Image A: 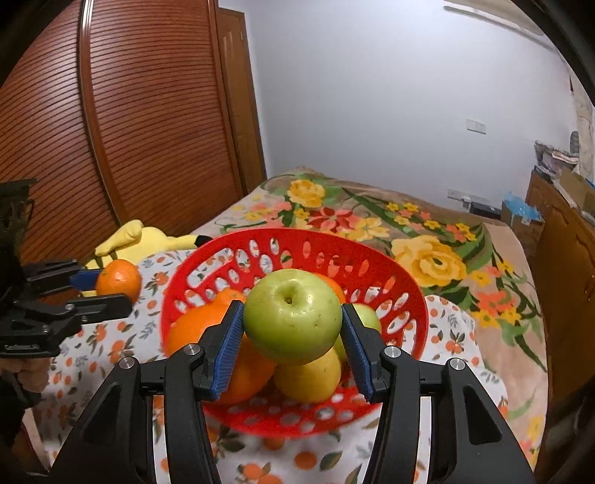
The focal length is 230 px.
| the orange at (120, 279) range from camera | 12.9 centimetres |
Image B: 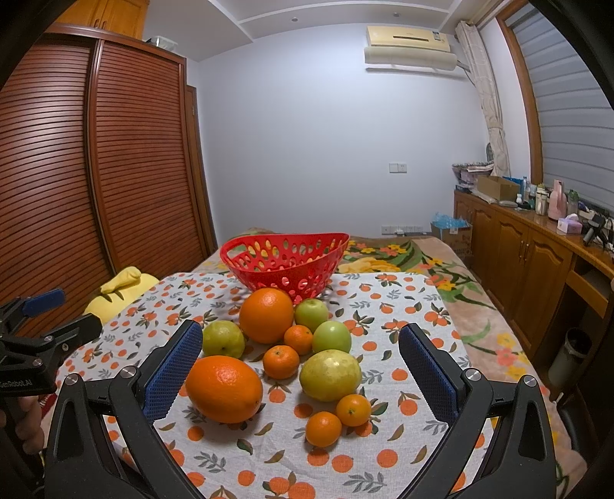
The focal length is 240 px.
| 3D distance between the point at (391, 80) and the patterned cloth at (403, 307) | 224.5 centimetres |
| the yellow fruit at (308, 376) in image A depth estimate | 15.6 centimetres |
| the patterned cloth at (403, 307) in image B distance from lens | 37.7 centimetres |
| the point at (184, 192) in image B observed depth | 130.1 centimetres |
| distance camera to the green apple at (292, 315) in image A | 9.4 centimetres |
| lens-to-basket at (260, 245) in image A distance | 29.6 centimetres |
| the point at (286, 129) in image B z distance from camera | 204.7 centimetres |
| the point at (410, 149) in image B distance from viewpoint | 188.8 centimetres |
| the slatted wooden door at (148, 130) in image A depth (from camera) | 71.8 centimetres |
